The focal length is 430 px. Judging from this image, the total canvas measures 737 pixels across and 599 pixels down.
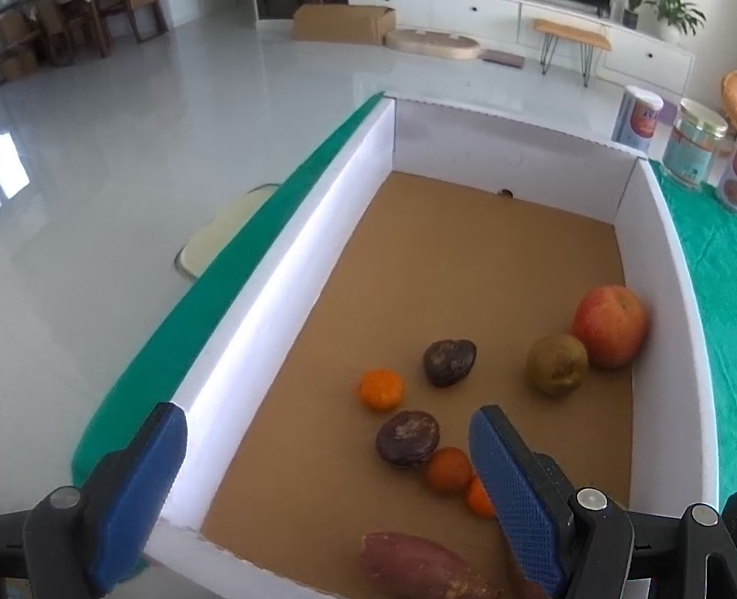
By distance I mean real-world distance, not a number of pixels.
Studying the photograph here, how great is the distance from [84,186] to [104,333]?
894 millimetres

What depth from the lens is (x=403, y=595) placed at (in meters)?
0.208

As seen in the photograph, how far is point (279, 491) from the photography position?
0.877 ft

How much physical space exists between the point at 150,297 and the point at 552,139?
1.123m

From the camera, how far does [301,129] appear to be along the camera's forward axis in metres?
1.754

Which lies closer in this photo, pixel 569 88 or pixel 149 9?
pixel 569 88

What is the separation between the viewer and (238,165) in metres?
1.581

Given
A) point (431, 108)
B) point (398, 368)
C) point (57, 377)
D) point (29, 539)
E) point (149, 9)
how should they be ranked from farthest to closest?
point (149, 9)
point (57, 377)
point (431, 108)
point (398, 368)
point (29, 539)

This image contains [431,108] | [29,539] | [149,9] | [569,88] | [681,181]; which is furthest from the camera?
[149,9]

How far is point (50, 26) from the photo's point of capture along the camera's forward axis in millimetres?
2647

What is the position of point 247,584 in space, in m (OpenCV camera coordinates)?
(-0.047, 0.119, 0.147)

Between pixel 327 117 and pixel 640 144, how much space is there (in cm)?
154.4

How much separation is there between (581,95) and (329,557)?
259.9cm

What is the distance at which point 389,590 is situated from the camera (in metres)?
0.211

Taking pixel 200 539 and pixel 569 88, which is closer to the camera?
pixel 200 539

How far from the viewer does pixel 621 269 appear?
1.349ft

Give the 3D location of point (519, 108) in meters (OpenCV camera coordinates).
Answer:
(0.765, -0.931, 1.907)

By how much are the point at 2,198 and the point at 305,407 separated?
2.170m

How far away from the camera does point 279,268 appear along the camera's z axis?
0.274m

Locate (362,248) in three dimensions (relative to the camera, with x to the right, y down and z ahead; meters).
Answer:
(-0.006, -0.050, 0.422)

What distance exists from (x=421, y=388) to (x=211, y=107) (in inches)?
83.21

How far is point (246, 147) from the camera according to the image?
167.0 cm

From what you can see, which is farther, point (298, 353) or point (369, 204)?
point (369, 204)
